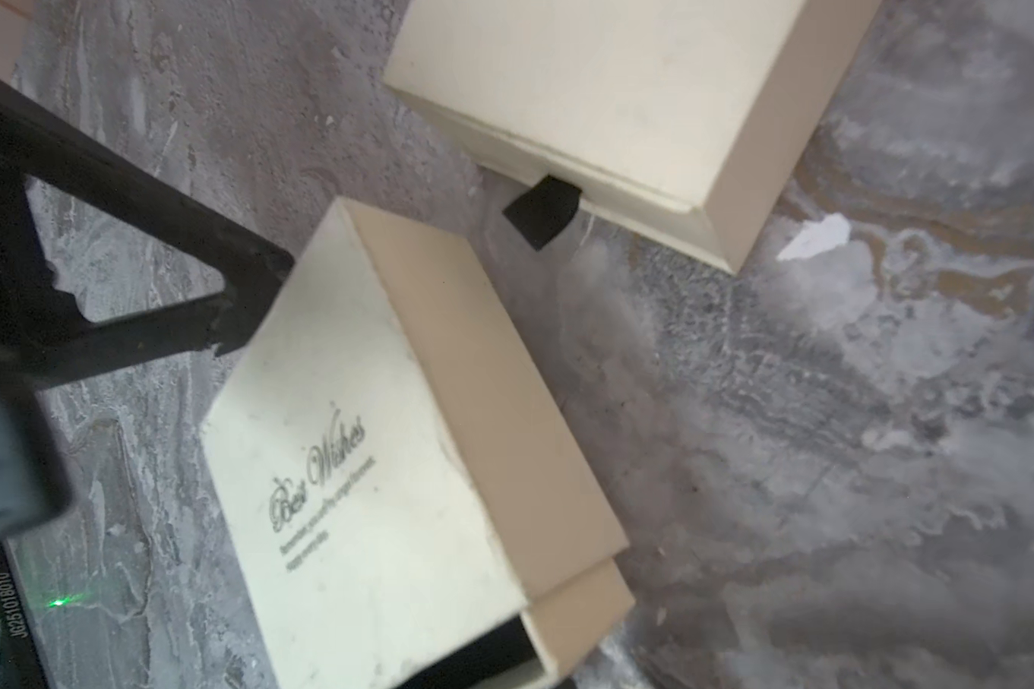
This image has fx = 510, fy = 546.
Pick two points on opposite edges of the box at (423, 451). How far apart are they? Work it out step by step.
True size ≈ 8.6 cm
Edges: (230, 531), (552, 399)
Apparent size = sqrt((552 - 230)^2 + (531 - 399)^2) = 348 px
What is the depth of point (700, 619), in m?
0.11
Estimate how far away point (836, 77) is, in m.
0.10
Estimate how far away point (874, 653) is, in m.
0.09
